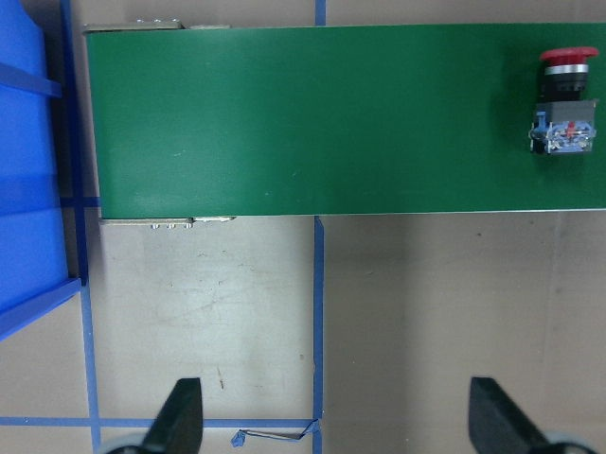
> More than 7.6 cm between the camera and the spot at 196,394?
yes
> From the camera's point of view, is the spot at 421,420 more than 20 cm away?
yes
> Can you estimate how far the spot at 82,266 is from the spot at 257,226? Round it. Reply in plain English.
It comes to 18 cm.
